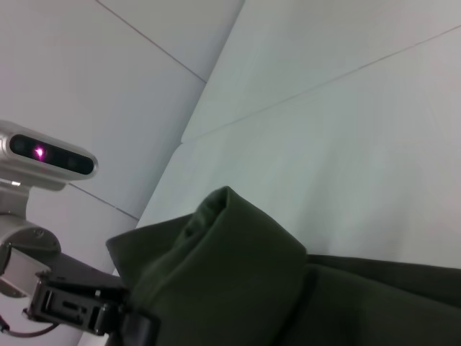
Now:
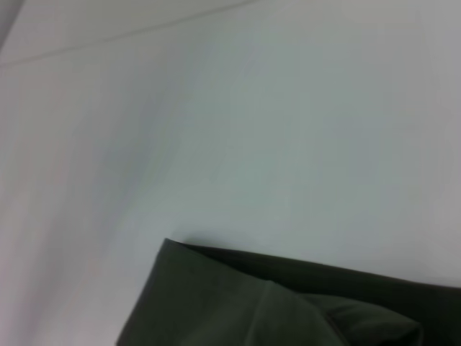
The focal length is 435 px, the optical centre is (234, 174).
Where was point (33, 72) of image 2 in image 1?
[207, 141]
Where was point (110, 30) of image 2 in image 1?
[266, 101]
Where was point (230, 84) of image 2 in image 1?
[364, 122]
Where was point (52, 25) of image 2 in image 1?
[222, 105]
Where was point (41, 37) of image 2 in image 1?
[213, 116]
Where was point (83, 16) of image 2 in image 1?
[245, 95]
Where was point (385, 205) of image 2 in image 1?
out of view
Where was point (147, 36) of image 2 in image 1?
[295, 99]
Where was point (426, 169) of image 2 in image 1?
out of view
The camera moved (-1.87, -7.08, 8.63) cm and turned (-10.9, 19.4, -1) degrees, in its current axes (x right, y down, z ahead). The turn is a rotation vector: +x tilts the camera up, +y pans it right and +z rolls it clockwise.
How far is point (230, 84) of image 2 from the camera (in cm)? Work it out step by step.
Match in image 1: (364, 122)
Lens distortion: small
With the camera's turn undone = (364, 122) rotated by (10.9, -19.4, 1) degrees = (216, 39)
Shift in y = 39 - 84 = -45 px
Pixels from centre = 39 - 174 = -135 px
Depth = (focal length * move down - pixels from centre * move ahead) / shift = (435 * (-7.08) - (-135) * 8.63) / (-45) = (-3079.8 - (-1165.05)) / (-45) = -1914.75 / (-45) = 42.5 cm
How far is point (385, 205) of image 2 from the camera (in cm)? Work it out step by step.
Match in image 1: out of view, so can't triangulate
Depth: about 28.1 cm
